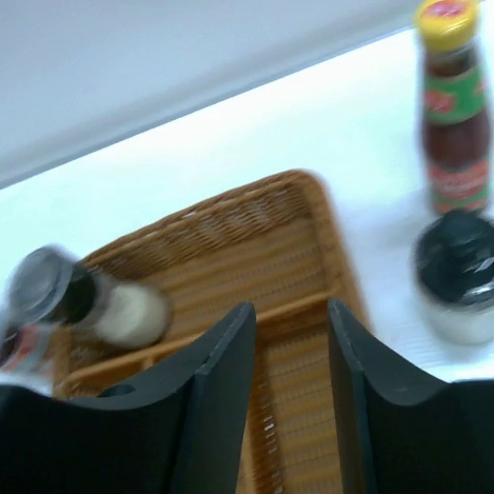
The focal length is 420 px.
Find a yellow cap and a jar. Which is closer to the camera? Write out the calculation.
Yellow cap: at (446, 23), depth ≈ 20.9 cm
Jar: at (53, 289), depth ≈ 30.7 cm
Comparison: 20.9 < 30.7
Closer: yellow cap
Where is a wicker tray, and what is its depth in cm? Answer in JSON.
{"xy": [261, 244], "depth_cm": 41.2}
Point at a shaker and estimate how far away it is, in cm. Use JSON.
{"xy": [465, 257], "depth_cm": 22.0}
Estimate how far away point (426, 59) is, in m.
0.227
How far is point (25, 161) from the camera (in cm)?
64.9
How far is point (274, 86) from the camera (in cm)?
51.4
